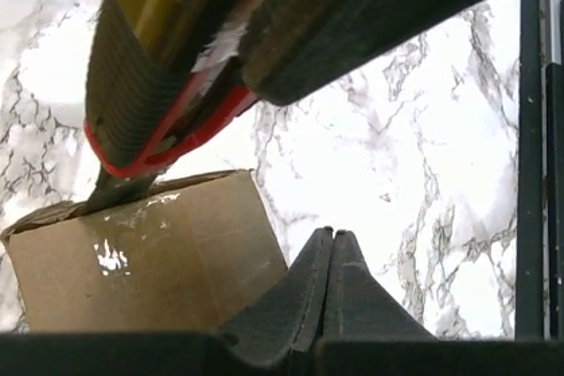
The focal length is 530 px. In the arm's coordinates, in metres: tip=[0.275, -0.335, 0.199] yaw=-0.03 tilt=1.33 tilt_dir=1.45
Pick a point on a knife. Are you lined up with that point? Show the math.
Knife: at (178, 22)
Going straight down, the gripper lands at: (333, 242)
Error right in the picture ≈ -0.043 m
Error up in the picture ≈ -0.005 m, after correcting for the viewing angle (in raw pixels, the point is above the landing spot)
Picture right, in the arm's axes = (cos(yaw), sin(yaw)) = (cos(-0.03), sin(-0.03)) = (1.000, -0.030)
Picture up, in the arm's axes = (-sin(yaw), cos(yaw)) = (0.030, 1.000)
Move = error right × picture right + error up × picture up = -0.043 × (1.000, -0.030) + (-0.005) × (0.030, 1.000) = (-0.043, -0.004) m
New position = tip + move = (0.275, -0.335) + (-0.043, -0.004) = (0.232, -0.339) m
Distance to move = √((-0.043)² + (-0.004)²) = 0.043 m
Lined up (within 0.02 m)? 0.043 ≥ 0.02, so no
